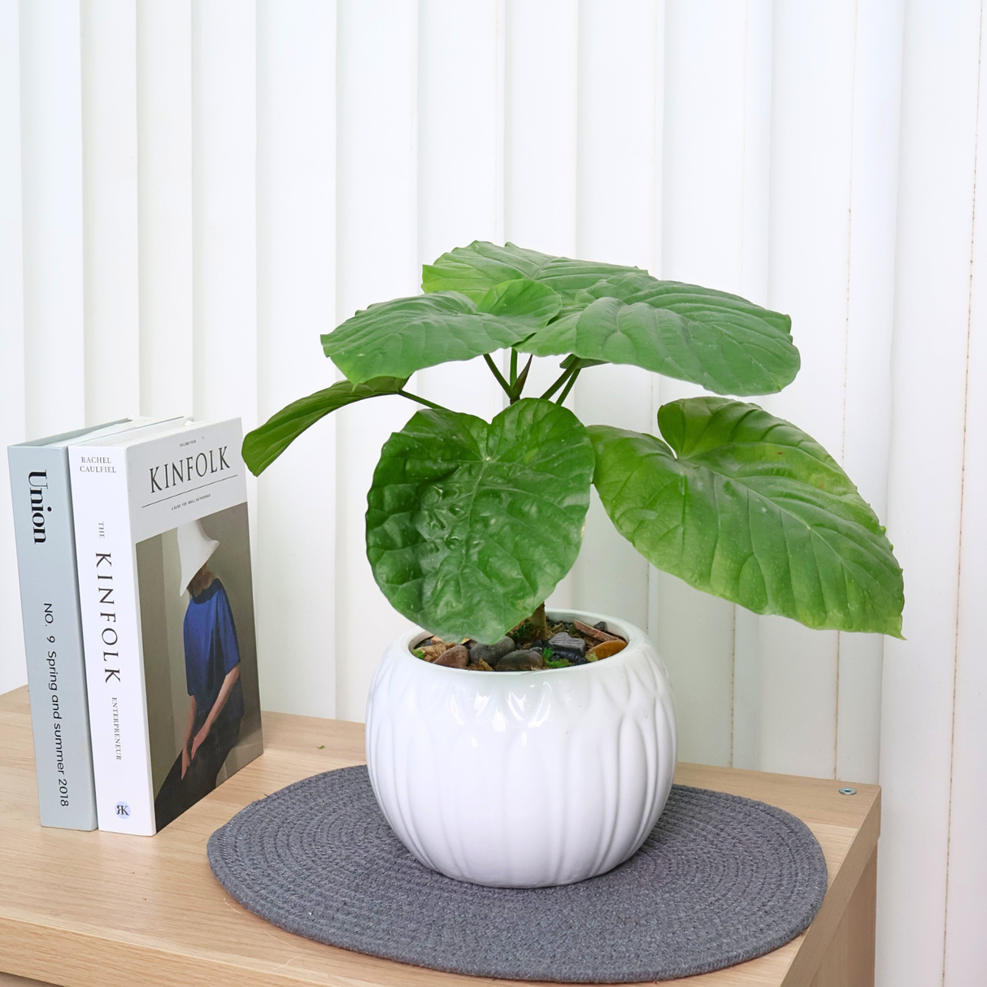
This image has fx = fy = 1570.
1. How far off is the potted plant at (520, 533) from the round gray woven mat at (524, 934)?
(A) 36 cm
(B) 22 cm
(C) 61 cm
(D) 13 cm
B
2. What is the true length of the book at (164, 617), not its size in pixels?
(A) 51 cm
(B) 217 cm
(C) 25 cm
(D) 105 cm
C
3. The round gray woven mat at (524, 934) — real length?
(A) 21 cm
(B) 34 cm
B
4. What's the minimum gripper opening that fits around the white ceramic pot at (523, 762)?
(A) 9 cm
(B) 5 cm
(C) 3 cm
(D) 17 cm
D
5. Judging by the image, how wide do you think the potted plant at (520, 533) is?
(A) 36 cm
(B) 62 cm
(C) 21 cm
(D) 107 cm
A
